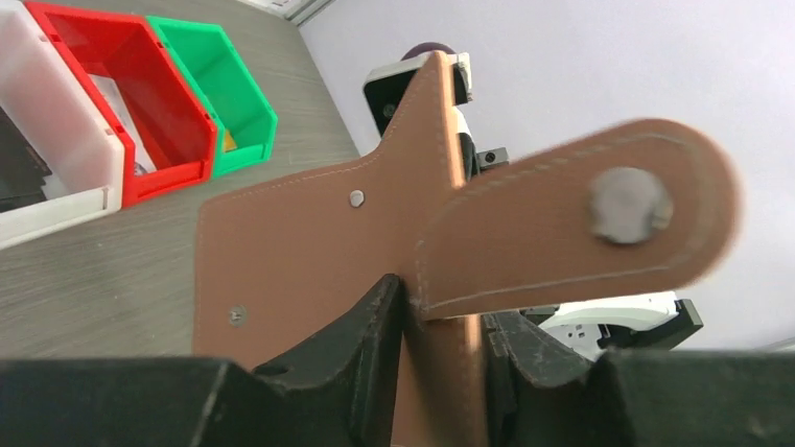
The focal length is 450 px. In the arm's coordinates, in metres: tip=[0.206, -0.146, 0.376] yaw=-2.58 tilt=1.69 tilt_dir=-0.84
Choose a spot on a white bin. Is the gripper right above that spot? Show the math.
White bin: pixel (50, 109)
Where the gripper would land: below the picture
Offset right in the picture: about -0.150 m
Offset up in the picture: about 0.261 m
Picture right, in the arm's axes = (cos(yaw), sin(yaw)) = (cos(-2.58), sin(-2.58)) = (-0.846, -0.533)
Picture up, in the arm's axes = (-sin(yaw), cos(yaw)) = (0.533, -0.846)
Move = offset right * picture right + offset up * picture up = -0.150 * (-0.846, -0.533) + 0.261 * (0.533, -0.846) = (0.266, -0.141) m
New position = tip + move = (0.206, -0.146) + (0.266, -0.141) = (0.472, -0.287) m
Distance to move = sqrt(0.266^2 + (-0.141)^2) = 0.301 m
Lined up (within 0.02 m)? 0.301 >= 0.02, so no
